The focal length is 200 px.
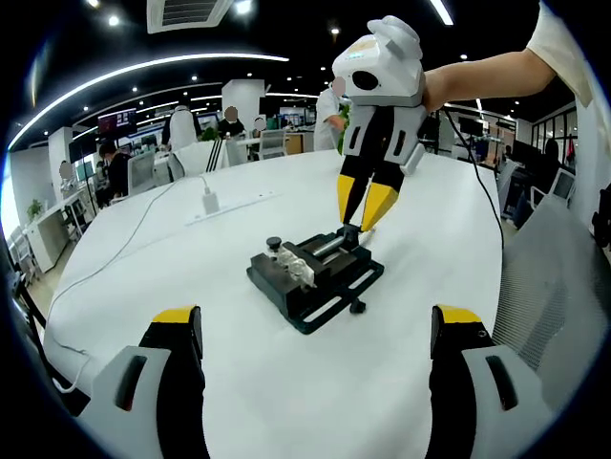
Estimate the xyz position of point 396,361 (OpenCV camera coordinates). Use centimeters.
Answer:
(8.2, 13.4, 14.9)

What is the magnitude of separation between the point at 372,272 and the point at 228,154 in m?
1.132

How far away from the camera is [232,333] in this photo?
18.5 cm

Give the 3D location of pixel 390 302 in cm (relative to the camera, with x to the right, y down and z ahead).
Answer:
(9.6, 9.7, 22.0)

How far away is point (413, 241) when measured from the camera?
0.337 m

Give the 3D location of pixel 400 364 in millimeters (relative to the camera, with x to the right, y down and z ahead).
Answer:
(85, 136, 145)

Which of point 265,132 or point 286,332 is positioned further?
point 265,132

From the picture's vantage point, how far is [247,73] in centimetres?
432.2

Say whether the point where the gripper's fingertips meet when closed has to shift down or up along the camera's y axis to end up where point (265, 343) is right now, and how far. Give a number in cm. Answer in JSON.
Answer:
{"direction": "down", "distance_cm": 6.5}

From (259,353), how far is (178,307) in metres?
0.133

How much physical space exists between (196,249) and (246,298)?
0.173 metres

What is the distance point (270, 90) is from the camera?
511.6cm

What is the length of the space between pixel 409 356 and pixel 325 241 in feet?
0.656

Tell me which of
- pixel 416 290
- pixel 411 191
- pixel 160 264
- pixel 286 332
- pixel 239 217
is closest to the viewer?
pixel 286 332

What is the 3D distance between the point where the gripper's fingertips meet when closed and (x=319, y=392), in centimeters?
8.9

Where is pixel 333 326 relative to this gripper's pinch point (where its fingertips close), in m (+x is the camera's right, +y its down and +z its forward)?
(0.019, 0.053, 0.081)

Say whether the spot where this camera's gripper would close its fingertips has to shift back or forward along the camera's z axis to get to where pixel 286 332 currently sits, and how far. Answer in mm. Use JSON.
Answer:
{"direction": "forward", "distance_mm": 75}

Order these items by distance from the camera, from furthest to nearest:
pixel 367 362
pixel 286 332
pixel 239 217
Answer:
pixel 239 217 → pixel 286 332 → pixel 367 362

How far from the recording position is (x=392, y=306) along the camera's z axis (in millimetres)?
214

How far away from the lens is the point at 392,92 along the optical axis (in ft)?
0.448

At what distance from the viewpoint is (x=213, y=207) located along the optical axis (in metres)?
0.466

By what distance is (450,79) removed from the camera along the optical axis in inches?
5.41

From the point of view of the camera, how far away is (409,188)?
0.613 meters

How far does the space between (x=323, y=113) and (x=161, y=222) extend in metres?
1.515

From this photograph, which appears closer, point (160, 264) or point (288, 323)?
point (288, 323)

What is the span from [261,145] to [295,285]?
326.2 cm

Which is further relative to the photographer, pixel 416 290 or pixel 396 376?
pixel 416 290
